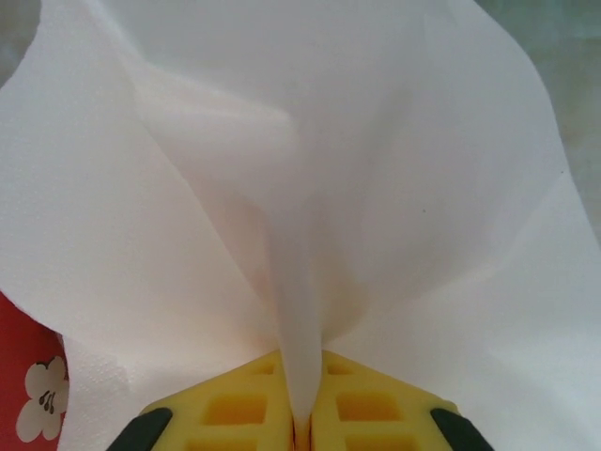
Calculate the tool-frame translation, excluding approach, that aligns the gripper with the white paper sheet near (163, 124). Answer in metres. 0.065 m left; 0.041 m up
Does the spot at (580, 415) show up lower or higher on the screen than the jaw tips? Lower
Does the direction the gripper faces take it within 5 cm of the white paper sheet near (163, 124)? No
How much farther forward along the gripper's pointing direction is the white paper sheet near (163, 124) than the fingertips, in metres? 0.112 m
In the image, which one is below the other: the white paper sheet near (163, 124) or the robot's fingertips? The robot's fingertips
